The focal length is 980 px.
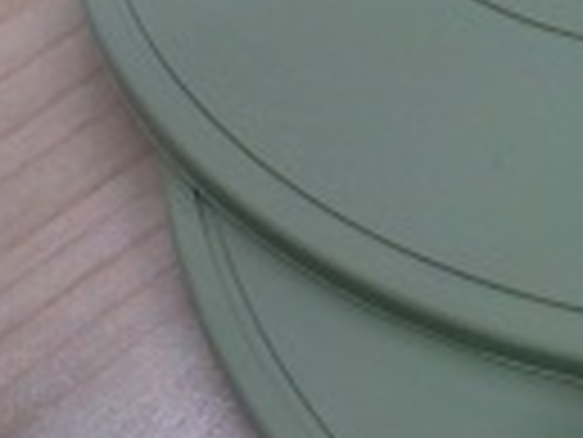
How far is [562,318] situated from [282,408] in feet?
0.102

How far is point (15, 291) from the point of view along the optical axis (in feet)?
0.408

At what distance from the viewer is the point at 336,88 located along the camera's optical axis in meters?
0.112

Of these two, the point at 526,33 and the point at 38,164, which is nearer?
the point at 526,33

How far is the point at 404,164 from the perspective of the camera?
0.377 ft

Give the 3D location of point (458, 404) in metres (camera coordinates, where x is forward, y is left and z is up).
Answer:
(0.108, -0.017, -0.020)

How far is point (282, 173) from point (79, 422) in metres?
0.039

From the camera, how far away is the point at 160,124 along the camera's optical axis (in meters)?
0.120

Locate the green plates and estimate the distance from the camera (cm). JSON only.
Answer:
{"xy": [576, 124], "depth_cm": 10.6}

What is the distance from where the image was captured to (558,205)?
0.347 feet

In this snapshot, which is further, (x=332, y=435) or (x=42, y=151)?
(x=42, y=151)

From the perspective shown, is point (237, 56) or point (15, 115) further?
point (15, 115)

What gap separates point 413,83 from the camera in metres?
0.108

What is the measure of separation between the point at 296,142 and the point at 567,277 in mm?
33

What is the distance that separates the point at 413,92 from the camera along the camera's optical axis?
108mm

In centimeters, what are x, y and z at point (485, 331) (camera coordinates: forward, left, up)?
(10.8, -2.0, -1.2)

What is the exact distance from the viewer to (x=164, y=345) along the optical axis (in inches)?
4.76
